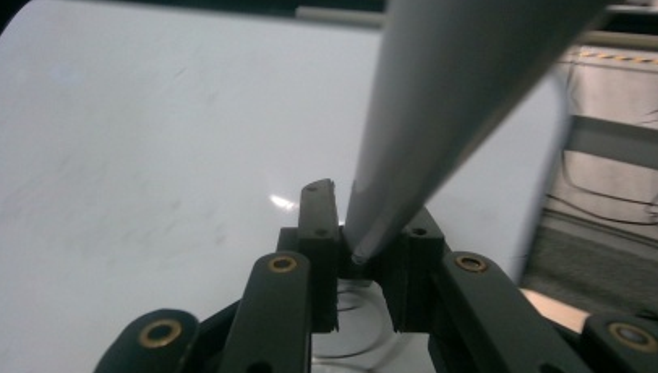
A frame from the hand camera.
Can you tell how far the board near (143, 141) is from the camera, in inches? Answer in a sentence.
The board near (143, 141) lies at roughly 7.1 inches from the camera.

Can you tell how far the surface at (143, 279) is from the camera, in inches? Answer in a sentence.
The surface at (143, 279) lies at roughly 5.9 inches from the camera.

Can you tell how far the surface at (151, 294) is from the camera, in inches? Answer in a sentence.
The surface at (151, 294) lies at roughly 5.8 inches from the camera.

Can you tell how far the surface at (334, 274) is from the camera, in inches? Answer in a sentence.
The surface at (334, 274) lies at roughly 3.1 inches from the camera.

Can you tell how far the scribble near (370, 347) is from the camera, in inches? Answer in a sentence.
The scribble near (370, 347) lies at roughly 4.3 inches from the camera.

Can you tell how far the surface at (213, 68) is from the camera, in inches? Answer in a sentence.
The surface at (213, 68) lies at roughly 7.1 inches from the camera.

